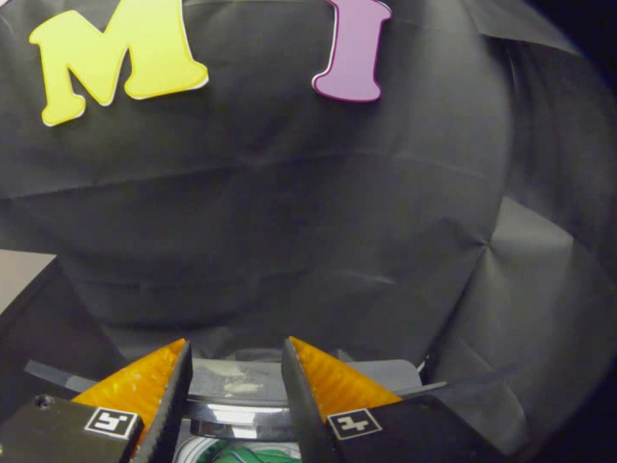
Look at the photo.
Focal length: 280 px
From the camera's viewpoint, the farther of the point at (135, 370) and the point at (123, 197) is the point at (123, 197).
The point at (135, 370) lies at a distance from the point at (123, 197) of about 51.9 cm.
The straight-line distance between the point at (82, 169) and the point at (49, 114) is 16.7 cm.
